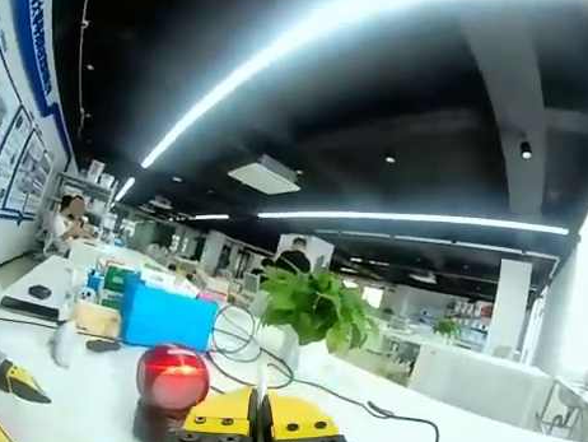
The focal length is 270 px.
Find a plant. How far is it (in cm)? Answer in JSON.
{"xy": [318, 310], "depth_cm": 70.7}
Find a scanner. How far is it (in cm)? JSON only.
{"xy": [171, 381], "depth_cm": 27.3}
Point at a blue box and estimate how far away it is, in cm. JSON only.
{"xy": [168, 317], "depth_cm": 58.8}
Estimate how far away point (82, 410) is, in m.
0.26
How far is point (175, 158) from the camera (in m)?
4.51
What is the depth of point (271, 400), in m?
0.10
